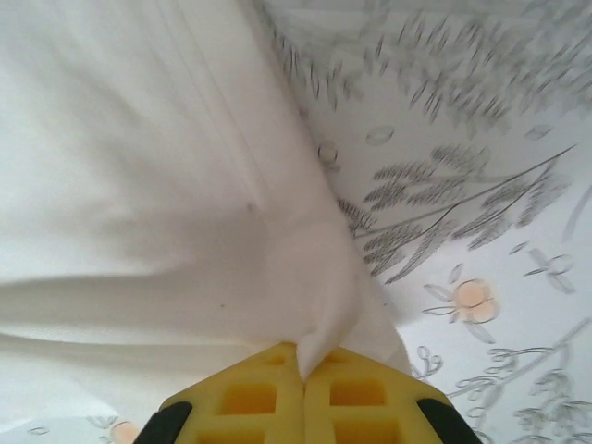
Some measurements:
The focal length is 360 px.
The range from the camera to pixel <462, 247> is 11.7 centimeters.
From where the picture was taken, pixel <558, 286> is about 11.9 centimeters away.
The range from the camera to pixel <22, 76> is 11.0 centimeters.
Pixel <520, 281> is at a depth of 11.9 centimeters.
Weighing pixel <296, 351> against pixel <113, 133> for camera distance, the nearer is pixel <296, 351>.
